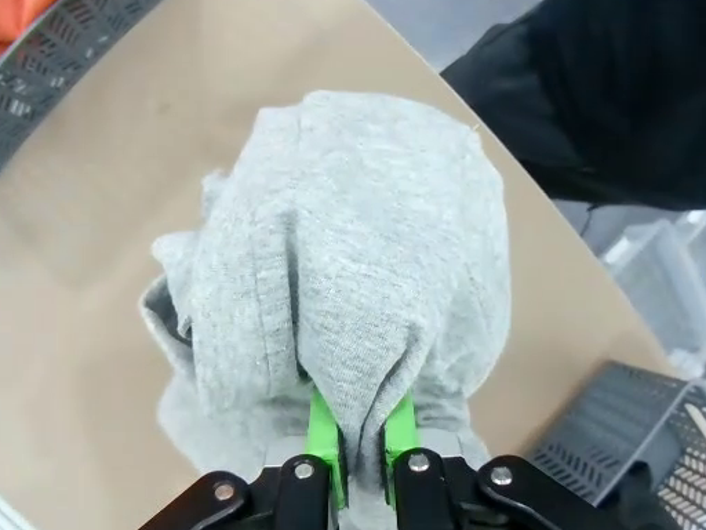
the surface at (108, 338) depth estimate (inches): 15.5
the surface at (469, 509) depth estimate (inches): 3.6
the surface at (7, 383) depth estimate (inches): 15.0
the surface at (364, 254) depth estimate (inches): 4.8
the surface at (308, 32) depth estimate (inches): 15.8
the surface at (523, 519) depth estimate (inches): 3.3
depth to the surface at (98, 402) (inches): 15.6
